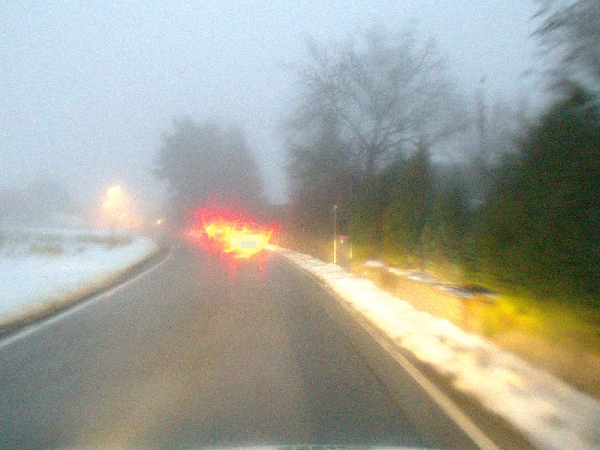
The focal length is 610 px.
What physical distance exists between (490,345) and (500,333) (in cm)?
22

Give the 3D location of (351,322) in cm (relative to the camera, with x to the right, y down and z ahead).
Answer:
(82, 146, 953)

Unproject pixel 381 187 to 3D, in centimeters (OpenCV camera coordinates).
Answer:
(224, -97, 1658)

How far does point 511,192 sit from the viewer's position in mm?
6507

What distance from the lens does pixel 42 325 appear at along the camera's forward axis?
901 centimetres

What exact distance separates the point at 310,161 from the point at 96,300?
688 inches

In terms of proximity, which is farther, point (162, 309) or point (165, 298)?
point (165, 298)

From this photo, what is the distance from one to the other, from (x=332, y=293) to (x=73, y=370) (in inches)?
312

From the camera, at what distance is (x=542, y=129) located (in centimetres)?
641

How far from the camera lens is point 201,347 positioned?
7.53 meters

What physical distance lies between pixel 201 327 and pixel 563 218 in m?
5.46

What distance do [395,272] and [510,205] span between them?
5.99m

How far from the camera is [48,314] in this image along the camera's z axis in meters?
10.2

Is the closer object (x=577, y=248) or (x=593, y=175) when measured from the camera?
(x=577, y=248)

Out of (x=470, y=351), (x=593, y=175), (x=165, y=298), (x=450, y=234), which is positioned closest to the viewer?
(x=593, y=175)

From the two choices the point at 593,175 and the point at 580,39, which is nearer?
the point at 593,175

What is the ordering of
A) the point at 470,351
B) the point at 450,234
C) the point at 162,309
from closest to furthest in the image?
1. the point at 470,351
2. the point at 450,234
3. the point at 162,309

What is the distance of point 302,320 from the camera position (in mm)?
9561

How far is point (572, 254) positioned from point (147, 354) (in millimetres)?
4689

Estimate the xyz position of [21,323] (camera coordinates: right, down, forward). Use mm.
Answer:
(-4358, 1475, 9442)

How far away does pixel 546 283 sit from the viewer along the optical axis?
5.37 metres

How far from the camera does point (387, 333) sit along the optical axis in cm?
857

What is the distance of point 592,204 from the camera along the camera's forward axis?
516 cm
